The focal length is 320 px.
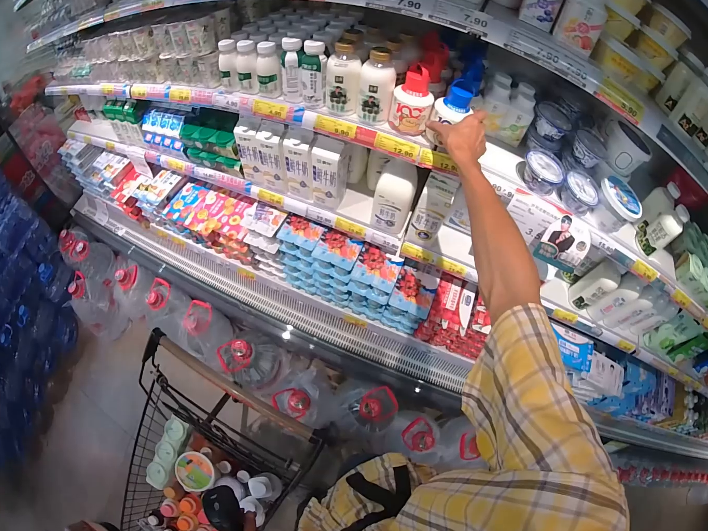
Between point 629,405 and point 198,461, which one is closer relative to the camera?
point 198,461

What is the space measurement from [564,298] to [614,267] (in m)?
0.219

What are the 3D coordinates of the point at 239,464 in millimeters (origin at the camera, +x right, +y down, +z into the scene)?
(-344, 587, 767)

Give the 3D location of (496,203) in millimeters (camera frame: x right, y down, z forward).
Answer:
(186, -82, 384)

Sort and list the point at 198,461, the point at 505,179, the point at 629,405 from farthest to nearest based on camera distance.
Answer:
the point at 629,405 > the point at 198,461 > the point at 505,179

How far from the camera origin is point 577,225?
1.724 feet

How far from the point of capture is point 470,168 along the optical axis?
0.438 m

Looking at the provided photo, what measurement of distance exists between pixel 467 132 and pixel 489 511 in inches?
20.34

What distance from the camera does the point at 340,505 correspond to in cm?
41.8

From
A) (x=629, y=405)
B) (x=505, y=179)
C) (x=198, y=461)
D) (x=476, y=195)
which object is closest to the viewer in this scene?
(x=476, y=195)

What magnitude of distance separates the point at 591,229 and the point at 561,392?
1.704ft

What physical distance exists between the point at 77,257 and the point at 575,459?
6.273 ft

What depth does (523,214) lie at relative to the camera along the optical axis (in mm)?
588

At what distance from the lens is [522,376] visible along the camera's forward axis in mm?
233

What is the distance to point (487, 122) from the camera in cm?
57.9

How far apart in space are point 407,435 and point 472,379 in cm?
83.4

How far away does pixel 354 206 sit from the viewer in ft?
2.940

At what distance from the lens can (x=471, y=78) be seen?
511mm

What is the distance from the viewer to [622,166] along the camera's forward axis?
0.496 metres

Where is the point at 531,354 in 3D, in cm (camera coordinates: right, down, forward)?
(15.7, 7.7, 24.1)

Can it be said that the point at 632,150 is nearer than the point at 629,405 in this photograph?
Yes

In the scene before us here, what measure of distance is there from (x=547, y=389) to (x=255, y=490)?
2.427ft
